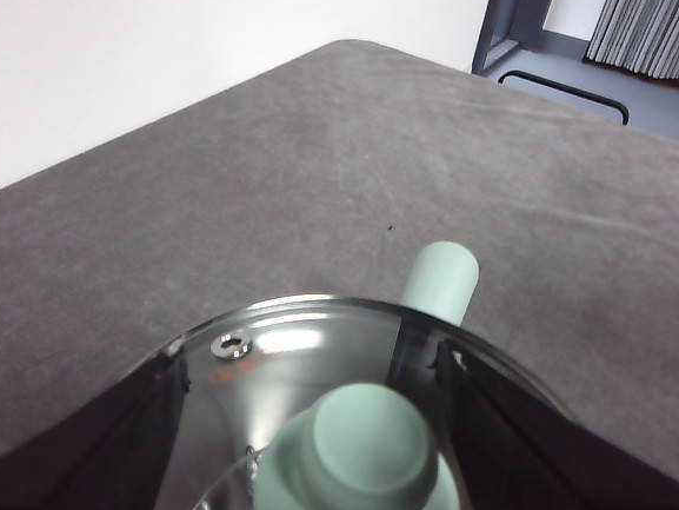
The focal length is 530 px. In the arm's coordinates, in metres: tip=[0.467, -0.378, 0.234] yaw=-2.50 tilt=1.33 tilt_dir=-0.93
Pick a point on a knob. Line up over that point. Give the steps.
Knob: pixel (355, 454)
Spot straight below the gripper: (314, 393)
Gap right in the image: about 0.008 m
Gap up in the image: about -0.019 m
Image right, in the arm's axes = (cos(yaw), sin(yaw)) = (cos(-2.50), sin(-2.50)) = (-0.801, -0.598)
Image up, in the arm's axes = (-sin(yaw), cos(yaw)) = (0.598, -0.801)
Move = gap right * image right + gap up * image up = 0.008 * (-0.801, -0.598) + (-0.019) * (0.598, -0.801) = (-0.018, 0.010) m
Target = tip + move = (0.467, -0.378) + (-0.018, 0.010) = (0.449, -0.368) m
Distance to move = sqrt((-0.018)^2 + 0.010^2) = 0.021 m
Lined up already (within 0.02 m)? 0.021 >= 0.02, so no
